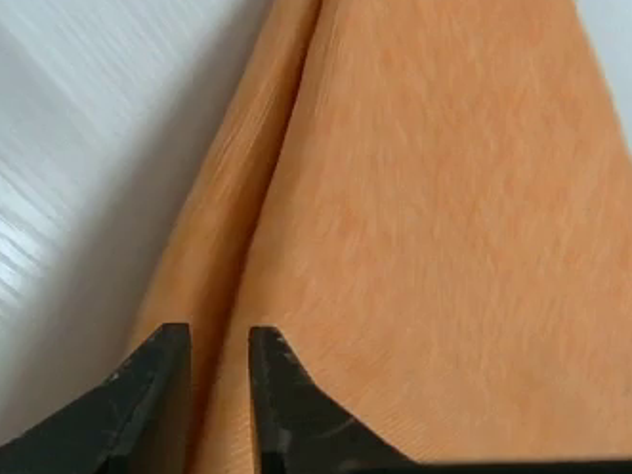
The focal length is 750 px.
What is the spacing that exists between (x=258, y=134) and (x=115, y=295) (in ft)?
0.209

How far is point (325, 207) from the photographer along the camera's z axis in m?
0.247

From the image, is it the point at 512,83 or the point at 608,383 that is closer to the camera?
the point at 512,83

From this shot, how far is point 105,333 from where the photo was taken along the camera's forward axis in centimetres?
19.9

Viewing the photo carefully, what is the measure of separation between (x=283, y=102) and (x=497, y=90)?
131mm

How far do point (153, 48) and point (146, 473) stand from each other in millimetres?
144

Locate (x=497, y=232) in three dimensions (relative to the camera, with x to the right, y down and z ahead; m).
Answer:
(0.083, -0.002, 0.350)

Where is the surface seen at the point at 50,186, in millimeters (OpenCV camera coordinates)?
(-66, -13, 183)

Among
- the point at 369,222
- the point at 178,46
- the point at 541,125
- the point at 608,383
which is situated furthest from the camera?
the point at 608,383

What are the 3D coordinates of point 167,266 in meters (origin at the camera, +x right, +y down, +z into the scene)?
(-0.041, 0.008, 0.203)

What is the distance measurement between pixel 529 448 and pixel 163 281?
0.879ft

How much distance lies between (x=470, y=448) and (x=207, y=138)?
0.209 meters

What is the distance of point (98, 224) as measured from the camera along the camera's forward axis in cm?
19.4

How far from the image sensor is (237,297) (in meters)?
0.220

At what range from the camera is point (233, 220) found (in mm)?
216

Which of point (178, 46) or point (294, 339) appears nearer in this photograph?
point (178, 46)

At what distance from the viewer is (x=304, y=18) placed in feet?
0.780

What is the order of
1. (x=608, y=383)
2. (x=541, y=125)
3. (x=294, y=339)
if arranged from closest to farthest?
(x=294, y=339), (x=541, y=125), (x=608, y=383)

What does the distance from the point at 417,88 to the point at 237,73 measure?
83mm

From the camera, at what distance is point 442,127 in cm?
30.0

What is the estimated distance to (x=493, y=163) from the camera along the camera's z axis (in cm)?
33.6

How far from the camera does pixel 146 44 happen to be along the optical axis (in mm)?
201
